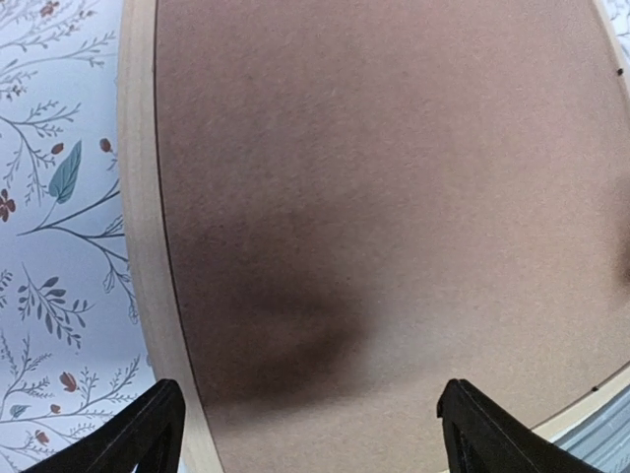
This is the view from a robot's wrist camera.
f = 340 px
Operator: What's the depth to point (373, 445)?
Options: 42 mm | 136 mm | 76 mm
Robot: 136 mm
Operator: What's the distance from my viewpoint to point (533, 332)?
Options: 148 mm | 312 mm | 657 mm | 70 mm
Robot: 148 mm
Operator: how far away is point (187, 392) from the camera in this shot
Options: 125 mm | 274 mm | 26 mm | 57 mm
Robot: 125 mm
Operator: Point (292, 233) is how far from the camera?
Options: 60 mm | 130 mm
Robot: 130 mm
Operator: How far away does point (251, 456) sit from the point where this was shot?
Options: 63 mm | 130 mm
Robot: 130 mm
Operator: Give me the direct distance from point (292, 233) to point (325, 418).
Options: 83 mm | 172 mm | 355 mm
Robot: 83 mm
Operator: Can you tell how far point (325, 418) is from the camera?
Options: 90 mm | 133 mm
Robot: 133 mm
Operator: What is the distance between the camera and point (409, 236)?
Options: 136 mm | 293 mm
Robot: 136 mm
